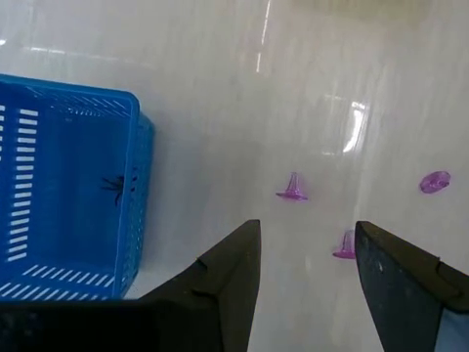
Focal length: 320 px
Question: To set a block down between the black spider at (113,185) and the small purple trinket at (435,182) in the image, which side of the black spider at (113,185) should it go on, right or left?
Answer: right

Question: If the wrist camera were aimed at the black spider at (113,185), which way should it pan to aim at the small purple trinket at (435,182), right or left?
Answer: right

